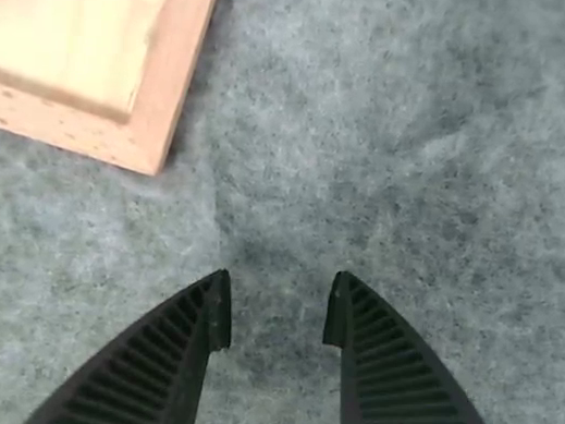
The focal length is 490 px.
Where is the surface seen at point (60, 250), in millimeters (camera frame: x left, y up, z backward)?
(53, -9, -115)

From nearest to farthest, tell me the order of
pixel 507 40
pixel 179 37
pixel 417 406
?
1. pixel 417 406
2. pixel 179 37
3. pixel 507 40

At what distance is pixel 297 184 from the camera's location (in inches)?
4.91

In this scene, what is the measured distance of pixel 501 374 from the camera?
13.9cm

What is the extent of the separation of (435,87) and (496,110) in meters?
0.017

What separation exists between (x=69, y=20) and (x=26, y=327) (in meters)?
0.072

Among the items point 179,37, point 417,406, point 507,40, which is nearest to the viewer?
point 417,406

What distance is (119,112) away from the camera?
11.2 cm

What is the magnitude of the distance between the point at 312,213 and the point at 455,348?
54 millimetres

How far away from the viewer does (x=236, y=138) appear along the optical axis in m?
0.121

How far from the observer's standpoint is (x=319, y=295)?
127 millimetres

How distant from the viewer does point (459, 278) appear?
134mm

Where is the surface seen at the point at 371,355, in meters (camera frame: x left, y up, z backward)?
(-0.017, -0.028, -0.098)

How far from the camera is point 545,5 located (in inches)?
5.16

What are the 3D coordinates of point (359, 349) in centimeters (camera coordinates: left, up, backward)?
(-1.5, -2.7, -10.0)

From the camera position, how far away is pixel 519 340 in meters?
0.139

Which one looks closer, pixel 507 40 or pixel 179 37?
pixel 179 37

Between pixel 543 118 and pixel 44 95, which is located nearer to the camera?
pixel 44 95

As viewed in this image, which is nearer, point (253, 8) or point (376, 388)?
point (376, 388)

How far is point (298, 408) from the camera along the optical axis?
12.8cm

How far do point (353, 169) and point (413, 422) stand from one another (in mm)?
63

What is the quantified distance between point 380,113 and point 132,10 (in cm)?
6.5

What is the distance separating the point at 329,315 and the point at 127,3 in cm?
8.6
